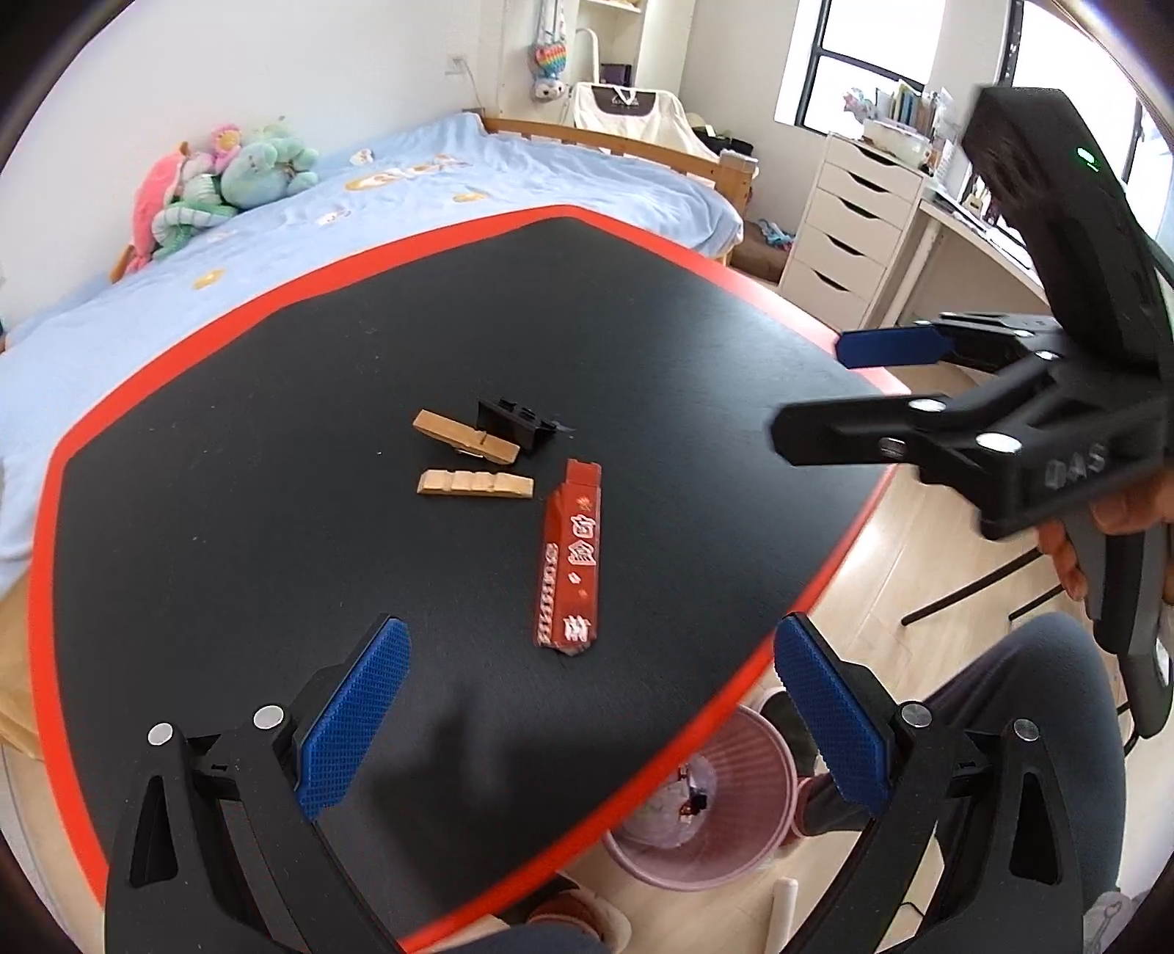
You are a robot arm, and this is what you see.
The long red wrapper is approximately 0.026 meters in width.
Looking at the small black clip and the pink trash bin, what sits nearer the lens is the small black clip.
From the lens, the long red wrapper is about 0.193 meters away.
